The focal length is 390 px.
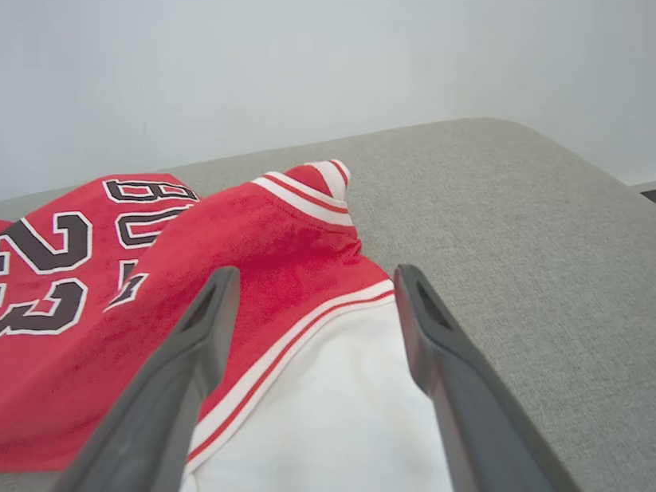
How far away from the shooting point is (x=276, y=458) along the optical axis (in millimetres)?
177

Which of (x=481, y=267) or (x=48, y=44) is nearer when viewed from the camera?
(x=481, y=267)

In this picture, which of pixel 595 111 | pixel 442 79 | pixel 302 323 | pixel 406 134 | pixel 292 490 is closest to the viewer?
pixel 292 490

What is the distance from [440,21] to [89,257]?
571 mm

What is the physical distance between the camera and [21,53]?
1.721ft

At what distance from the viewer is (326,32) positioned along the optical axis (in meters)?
0.571

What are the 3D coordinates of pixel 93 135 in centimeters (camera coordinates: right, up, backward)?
(-35.5, 16.7, -59.6)

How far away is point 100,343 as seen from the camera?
7.30 inches

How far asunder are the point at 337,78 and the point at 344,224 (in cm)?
43.0

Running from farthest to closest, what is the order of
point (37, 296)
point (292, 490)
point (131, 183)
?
point (131, 183) → point (37, 296) → point (292, 490)

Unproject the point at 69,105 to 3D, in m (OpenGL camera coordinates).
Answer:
(-0.374, 0.204, -0.569)

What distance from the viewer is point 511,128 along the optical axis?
472mm

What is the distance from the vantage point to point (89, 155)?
61.1 centimetres

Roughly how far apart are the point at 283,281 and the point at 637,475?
0.630 ft

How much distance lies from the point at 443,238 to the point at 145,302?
203mm

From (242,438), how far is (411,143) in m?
0.353

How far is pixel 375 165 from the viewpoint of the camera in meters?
0.393

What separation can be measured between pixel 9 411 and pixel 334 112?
1.863 feet

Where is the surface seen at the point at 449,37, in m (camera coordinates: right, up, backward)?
(0.183, 0.315, -0.598)

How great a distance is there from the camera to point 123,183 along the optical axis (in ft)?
0.931

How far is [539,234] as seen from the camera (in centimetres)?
28.4

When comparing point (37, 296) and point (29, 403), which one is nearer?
point (29, 403)
